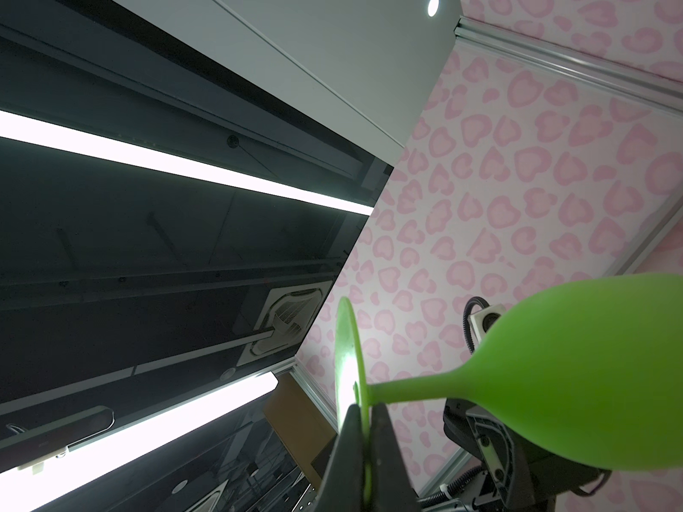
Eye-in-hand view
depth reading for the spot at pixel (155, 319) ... 2.50 m.
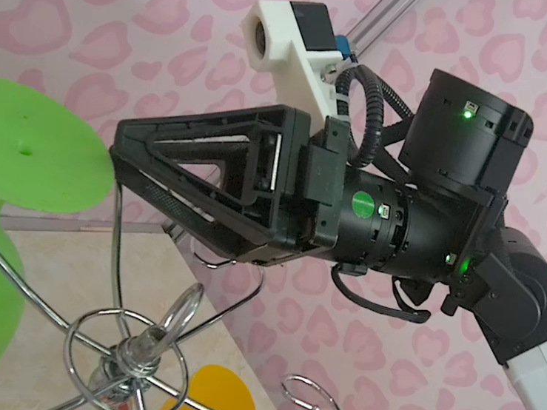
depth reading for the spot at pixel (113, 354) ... 0.24 m.
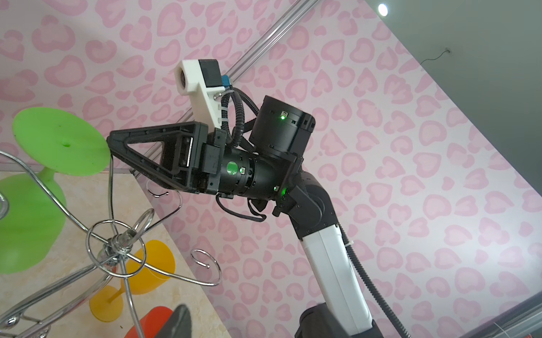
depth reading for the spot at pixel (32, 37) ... 0.37 m.
